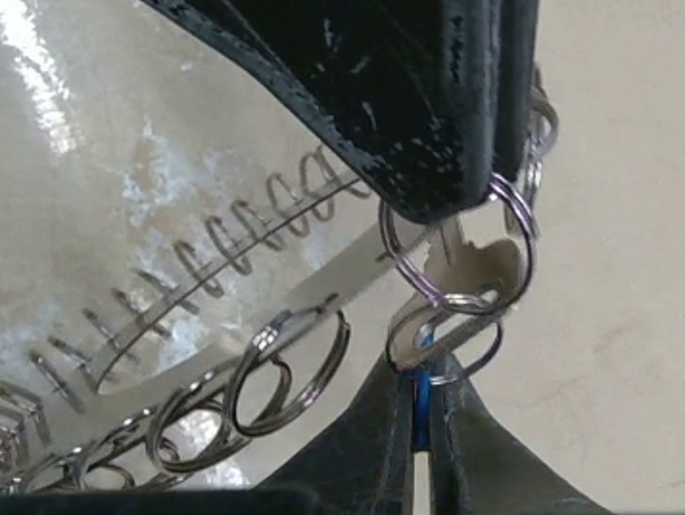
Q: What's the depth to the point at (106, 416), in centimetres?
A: 29.4
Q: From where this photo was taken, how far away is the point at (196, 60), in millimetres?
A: 319
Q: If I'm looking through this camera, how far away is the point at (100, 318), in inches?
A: 11.6
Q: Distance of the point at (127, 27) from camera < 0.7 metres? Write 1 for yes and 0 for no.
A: 1
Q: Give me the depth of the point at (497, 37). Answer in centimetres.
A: 7.7
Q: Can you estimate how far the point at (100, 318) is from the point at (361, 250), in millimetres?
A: 110
